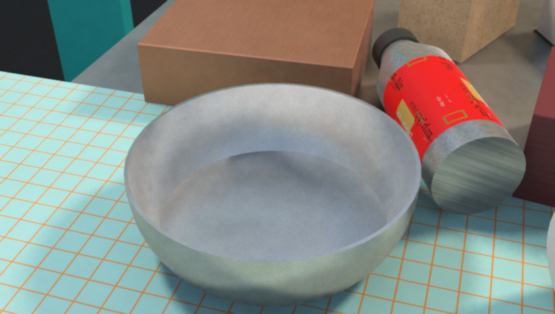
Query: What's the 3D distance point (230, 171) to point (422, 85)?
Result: 4.4 inches.
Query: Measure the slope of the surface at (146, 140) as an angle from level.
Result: 88 deg.
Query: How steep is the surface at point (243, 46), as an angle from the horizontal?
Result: 0 deg.
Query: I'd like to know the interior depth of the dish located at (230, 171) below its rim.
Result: 1.4 inches.
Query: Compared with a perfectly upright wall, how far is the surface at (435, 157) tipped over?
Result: 26 deg.
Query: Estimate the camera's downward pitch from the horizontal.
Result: 36 deg.
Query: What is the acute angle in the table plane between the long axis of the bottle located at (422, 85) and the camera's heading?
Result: 9 deg.
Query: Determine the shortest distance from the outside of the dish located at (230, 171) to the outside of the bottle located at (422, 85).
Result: 0.4 inches.
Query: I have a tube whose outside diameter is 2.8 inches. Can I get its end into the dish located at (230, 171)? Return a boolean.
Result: True
